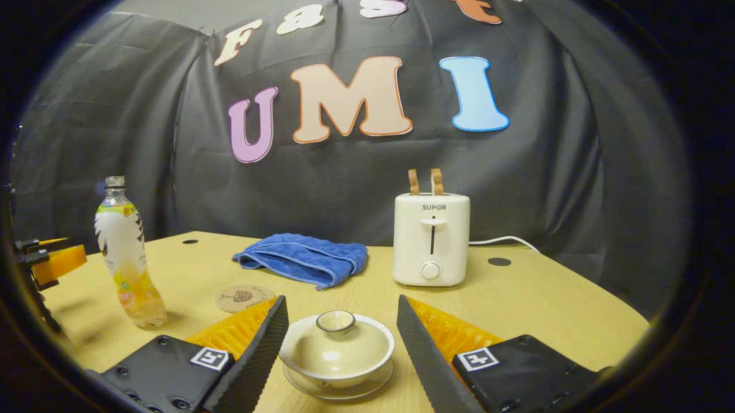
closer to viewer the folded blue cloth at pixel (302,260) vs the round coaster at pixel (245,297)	the round coaster
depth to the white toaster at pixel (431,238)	38 centimeters
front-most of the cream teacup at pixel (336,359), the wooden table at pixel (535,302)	the cream teacup
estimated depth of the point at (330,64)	71 centimeters
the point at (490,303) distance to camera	32 centimeters
